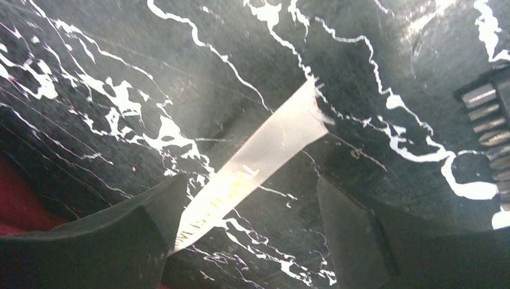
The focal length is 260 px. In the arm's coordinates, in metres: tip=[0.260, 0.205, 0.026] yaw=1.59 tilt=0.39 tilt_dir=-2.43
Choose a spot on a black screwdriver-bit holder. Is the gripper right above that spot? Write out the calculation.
Black screwdriver-bit holder: at (484, 96)
Spot straight below the gripper: (247, 165)
Gap right in the image ≈ 0.102 m
Gap up in the image ≈ 0.056 m
Image right, in the arm's axes = (cos(yaw), sin(yaw)) = (cos(1.59), sin(1.59)) = (-0.019, 1.000)
Image up, in the arm's axes = (-sin(yaw), cos(yaw)) = (-1.000, -0.019)
Move = gap right × image right + gap up × image up = 0.102 × (-0.019, 1.000) + 0.056 × (-1.000, -0.019) = (-0.058, 0.101) m
Target = tip + move = (0.260, 0.205) + (-0.058, 0.101) = (0.202, 0.306) m
Length of the move = √((-0.058)² + 0.101²) = 0.116 m
Lined up (within 0.02 m)? 0.116 ≥ 0.02, so no
